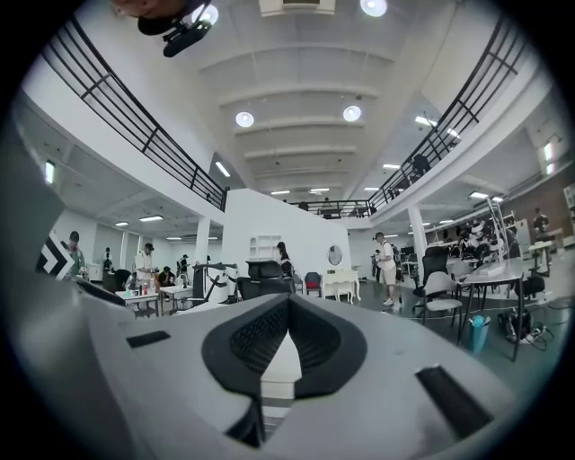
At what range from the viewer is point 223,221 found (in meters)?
4.572

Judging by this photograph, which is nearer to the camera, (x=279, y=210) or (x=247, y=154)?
(x=279, y=210)

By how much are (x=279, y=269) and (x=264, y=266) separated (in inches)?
5.55

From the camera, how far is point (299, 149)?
6.127 metres

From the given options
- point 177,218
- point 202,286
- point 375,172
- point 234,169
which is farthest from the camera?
point 375,172

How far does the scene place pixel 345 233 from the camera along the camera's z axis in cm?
417.2

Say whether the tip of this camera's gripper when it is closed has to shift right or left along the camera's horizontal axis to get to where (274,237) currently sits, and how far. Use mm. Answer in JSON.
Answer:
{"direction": "left", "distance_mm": 411}

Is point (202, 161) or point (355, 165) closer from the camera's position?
point (202, 161)

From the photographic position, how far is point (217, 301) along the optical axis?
8.855ft

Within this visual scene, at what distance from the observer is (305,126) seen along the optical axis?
498.3 cm

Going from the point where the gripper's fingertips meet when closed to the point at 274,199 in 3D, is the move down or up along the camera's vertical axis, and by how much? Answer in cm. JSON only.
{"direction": "up", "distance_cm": 91.4}

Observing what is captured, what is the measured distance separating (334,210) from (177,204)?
610.0cm

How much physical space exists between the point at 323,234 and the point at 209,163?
15.170 ft

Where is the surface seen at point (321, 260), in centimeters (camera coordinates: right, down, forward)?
(101.8, 107.9, 397.8)

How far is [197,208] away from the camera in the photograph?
10.683ft

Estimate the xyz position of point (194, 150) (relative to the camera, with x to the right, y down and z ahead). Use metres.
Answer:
(-2.862, -2.282, 3.340)

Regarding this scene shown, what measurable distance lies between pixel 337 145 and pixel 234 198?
5.472m

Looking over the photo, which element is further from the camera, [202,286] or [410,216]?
[410,216]

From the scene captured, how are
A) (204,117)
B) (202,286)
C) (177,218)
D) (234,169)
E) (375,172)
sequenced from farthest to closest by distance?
(375,172)
(234,169)
(177,218)
(204,117)
(202,286)

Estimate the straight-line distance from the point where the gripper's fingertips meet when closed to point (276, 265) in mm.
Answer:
1108

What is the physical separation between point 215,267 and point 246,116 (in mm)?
4315

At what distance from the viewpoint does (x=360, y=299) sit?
10.737 feet

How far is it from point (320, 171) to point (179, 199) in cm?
719.4

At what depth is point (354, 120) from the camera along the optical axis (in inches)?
177.16

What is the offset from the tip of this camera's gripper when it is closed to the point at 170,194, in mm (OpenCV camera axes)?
(-2532, -708, 2225)

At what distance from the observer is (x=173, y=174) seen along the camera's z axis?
2.697 m

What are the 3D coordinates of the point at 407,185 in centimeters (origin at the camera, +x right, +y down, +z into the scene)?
(396.0, -130.1, 350.3)
